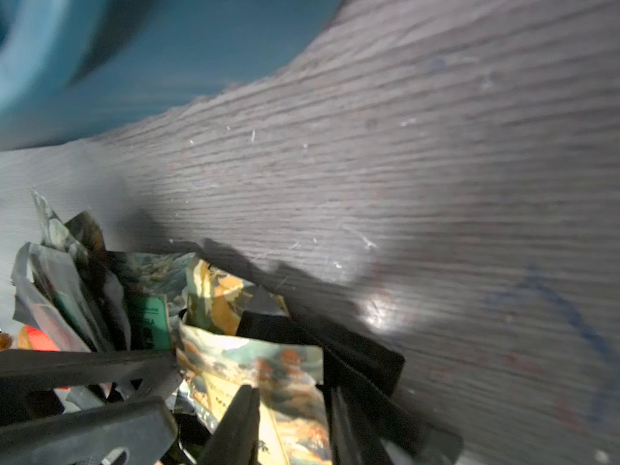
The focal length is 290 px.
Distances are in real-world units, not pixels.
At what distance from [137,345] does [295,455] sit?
3.58 inches

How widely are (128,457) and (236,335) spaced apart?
49mm

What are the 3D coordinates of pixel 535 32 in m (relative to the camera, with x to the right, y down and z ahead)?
(0.044, -0.036, 0.057)

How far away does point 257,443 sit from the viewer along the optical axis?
0.281 ft

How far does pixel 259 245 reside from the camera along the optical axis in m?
0.111

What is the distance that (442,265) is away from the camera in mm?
78

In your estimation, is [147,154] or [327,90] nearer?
[327,90]

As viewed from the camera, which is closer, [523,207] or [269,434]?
[523,207]

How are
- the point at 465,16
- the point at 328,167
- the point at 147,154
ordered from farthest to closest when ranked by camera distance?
the point at 147,154 → the point at 328,167 → the point at 465,16

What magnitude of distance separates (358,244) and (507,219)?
0.123 feet

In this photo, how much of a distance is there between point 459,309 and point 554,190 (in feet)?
0.110

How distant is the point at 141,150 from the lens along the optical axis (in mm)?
135

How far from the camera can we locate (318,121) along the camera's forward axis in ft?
0.280

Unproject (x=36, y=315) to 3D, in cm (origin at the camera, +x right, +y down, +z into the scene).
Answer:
(-14.5, 4.1, 15.0)

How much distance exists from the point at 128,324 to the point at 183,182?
0.070m

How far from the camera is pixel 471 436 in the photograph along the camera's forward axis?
8.5 cm

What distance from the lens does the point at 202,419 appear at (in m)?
0.127

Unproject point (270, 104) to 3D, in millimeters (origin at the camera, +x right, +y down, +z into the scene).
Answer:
(-13, -38, 92)

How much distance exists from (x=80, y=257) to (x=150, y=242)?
0.031 metres

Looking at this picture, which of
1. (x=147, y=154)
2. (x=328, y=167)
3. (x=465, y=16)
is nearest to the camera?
(x=465, y=16)

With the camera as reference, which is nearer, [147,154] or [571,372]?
[571,372]

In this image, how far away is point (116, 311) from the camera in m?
0.136

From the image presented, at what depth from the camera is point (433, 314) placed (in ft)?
0.270
